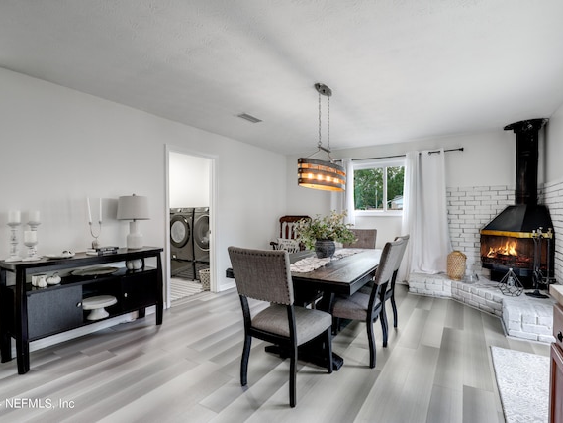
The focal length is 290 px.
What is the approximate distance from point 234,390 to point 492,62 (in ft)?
10.2

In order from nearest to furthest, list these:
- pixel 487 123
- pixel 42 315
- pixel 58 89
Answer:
pixel 42 315
pixel 58 89
pixel 487 123

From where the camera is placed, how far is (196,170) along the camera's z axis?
18.6 feet

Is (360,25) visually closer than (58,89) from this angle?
Yes

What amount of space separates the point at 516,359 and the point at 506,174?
283cm

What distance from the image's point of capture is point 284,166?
19.8ft

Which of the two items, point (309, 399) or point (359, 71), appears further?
point (359, 71)

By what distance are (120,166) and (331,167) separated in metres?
2.29

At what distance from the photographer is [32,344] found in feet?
8.41

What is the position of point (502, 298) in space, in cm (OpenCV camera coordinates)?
(244, 96, 325)

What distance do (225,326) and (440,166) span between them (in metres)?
3.84

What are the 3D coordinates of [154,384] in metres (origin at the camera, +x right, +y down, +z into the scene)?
(-0.89, 1.22, 2.06)

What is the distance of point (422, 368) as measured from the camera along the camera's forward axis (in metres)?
2.27

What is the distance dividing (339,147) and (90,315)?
4342 mm

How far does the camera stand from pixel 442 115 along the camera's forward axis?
3.55m

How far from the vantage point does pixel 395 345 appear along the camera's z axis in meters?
2.65

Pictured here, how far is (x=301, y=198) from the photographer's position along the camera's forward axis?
19.3ft

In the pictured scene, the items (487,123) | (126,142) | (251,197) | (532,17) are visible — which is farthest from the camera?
(251,197)

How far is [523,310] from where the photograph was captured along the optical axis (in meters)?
2.83

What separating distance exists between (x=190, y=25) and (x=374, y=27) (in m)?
1.17

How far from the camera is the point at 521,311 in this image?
9.26ft

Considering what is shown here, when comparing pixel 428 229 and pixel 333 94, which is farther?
pixel 428 229

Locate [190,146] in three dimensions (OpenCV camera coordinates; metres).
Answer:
(-1.25, -0.89, 4.02)
